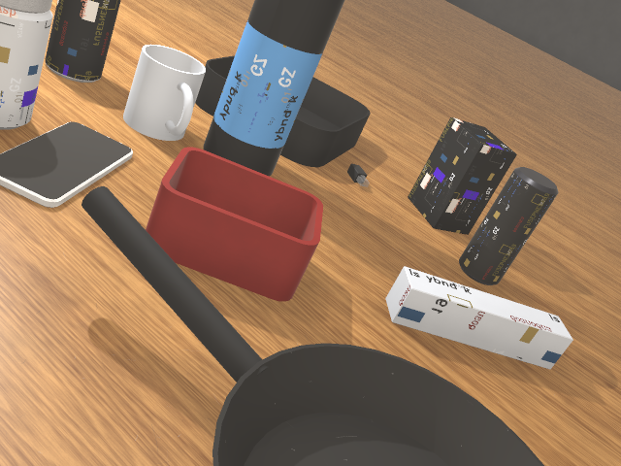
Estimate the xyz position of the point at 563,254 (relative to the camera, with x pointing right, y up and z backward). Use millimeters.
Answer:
(367, -32, -939)

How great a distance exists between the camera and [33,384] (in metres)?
0.384

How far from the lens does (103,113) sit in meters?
0.729

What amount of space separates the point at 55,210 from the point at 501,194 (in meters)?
0.461

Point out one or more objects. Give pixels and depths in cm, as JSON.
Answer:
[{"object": "box", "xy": [460, 176], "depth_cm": 79.6}, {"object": "plug", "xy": [358, 175], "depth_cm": 84.8}]

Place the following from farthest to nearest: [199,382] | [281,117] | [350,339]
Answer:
[281,117] > [350,339] > [199,382]

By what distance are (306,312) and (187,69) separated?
35.3 cm

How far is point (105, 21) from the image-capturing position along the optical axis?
744 mm

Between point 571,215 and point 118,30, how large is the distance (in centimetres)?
81.2

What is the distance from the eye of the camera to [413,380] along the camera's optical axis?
474mm

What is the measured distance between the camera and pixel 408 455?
45.4 cm

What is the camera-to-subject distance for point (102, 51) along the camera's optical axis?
2.518 ft

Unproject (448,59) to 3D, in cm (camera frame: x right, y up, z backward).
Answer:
(43.3, 54.3, -202.4)

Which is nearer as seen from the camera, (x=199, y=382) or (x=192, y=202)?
(x=199, y=382)

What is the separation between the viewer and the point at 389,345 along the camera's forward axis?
1.861 feet

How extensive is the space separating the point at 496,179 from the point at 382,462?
0.474m

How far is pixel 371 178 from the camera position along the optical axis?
89.1 cm

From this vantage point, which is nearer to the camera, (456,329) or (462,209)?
(456,329)
